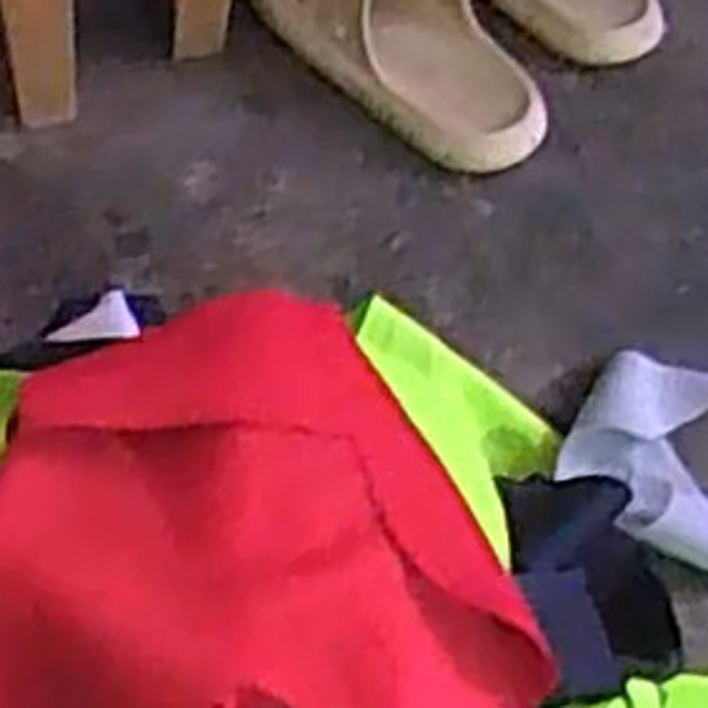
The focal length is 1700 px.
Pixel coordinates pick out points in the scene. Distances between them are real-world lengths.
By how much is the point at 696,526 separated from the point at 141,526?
0.344m

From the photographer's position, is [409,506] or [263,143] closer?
[409,506]

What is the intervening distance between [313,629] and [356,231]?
0.423 meters

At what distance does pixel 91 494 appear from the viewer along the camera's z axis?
55.4 centimetres

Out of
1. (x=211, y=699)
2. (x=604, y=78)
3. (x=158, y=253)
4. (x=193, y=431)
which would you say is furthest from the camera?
(x=604, y=78)

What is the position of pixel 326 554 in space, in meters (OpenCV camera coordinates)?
(-0.009, 0.064, 0.554)

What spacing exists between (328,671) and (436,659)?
0.118 ft

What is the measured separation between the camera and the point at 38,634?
0.526 m

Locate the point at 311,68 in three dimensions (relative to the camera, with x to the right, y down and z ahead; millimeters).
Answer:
(-24, -165, 974)

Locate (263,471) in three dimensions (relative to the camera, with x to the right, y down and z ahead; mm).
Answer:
(-30, 38, 561)

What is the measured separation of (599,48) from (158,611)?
59.9 centimetres

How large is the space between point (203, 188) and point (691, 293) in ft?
0.890

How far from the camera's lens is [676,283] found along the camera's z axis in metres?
0.926

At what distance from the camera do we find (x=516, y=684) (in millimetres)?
550

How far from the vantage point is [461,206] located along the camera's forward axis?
0.944 m

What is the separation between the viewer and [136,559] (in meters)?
0.539

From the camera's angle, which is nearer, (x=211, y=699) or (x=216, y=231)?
(x=211, y=699)

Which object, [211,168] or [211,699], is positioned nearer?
[211,699]

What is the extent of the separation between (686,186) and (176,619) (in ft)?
1.758

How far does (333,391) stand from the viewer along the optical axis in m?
0.585

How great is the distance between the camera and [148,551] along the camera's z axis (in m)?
0.542

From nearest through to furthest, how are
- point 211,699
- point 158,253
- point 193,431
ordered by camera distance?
point 211,699
point 193,431
point 158,253

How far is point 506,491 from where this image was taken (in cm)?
79.8
